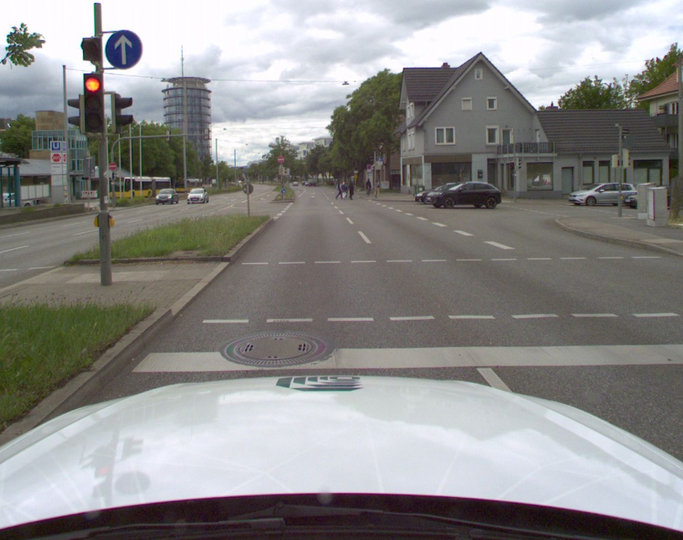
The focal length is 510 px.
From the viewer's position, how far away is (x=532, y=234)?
1511cm

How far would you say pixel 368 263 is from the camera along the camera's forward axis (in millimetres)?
9801

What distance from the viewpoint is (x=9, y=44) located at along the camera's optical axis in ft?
11.3

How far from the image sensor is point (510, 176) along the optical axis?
139 ft

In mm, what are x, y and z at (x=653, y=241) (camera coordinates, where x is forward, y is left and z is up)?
(11982, -6939, 694)

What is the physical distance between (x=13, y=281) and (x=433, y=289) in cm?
677

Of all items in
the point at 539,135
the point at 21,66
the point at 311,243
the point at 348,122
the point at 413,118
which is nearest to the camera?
the point at 21,66

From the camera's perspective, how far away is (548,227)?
1704 centimetres

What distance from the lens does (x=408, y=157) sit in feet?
164

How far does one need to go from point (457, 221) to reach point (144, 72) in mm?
14555

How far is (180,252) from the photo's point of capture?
10.2 metres

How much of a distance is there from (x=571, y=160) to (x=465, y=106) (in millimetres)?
9338

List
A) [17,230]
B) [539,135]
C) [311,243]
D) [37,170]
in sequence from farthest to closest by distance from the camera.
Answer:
[37,170] > [539,135] > [17,230] > [311,243]

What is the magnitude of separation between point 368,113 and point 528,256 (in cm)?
5096

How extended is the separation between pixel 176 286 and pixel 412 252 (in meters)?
5.64

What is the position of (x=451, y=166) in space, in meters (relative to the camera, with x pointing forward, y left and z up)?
(50.13, -10.70, 10.12)

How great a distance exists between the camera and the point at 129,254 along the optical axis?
10.0 meters

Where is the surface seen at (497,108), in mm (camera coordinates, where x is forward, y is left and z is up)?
(42775, -13222, 13607)

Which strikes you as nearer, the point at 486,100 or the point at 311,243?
the point at 311,243

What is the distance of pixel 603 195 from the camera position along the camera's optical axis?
3416 centimetres

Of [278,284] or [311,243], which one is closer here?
[278,284]

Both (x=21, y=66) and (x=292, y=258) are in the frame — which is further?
(x=292, y=258)

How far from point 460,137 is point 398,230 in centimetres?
2980
